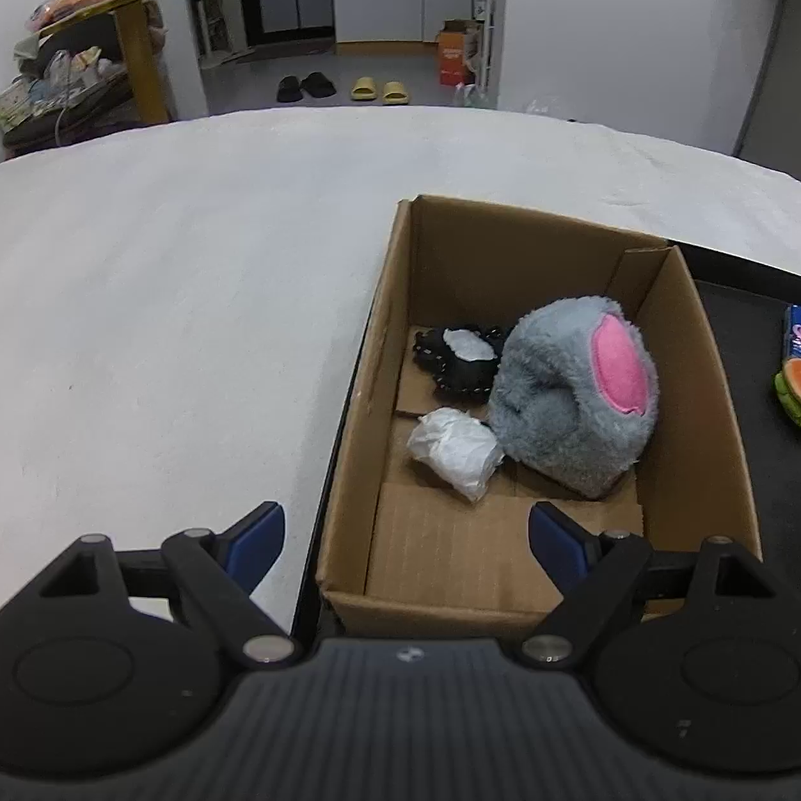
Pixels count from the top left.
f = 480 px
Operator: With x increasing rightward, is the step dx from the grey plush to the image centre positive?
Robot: no
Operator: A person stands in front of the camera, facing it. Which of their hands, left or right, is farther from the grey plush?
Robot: right
